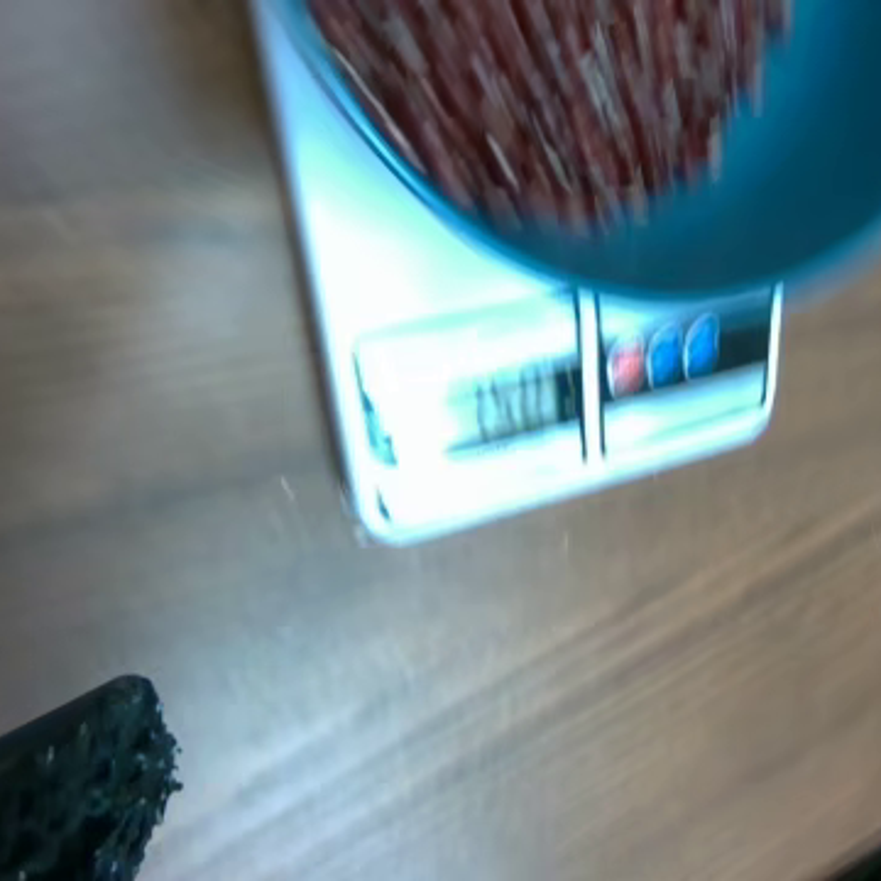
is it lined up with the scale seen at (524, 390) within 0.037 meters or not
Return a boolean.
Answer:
True
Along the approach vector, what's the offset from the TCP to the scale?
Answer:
0.149 meters
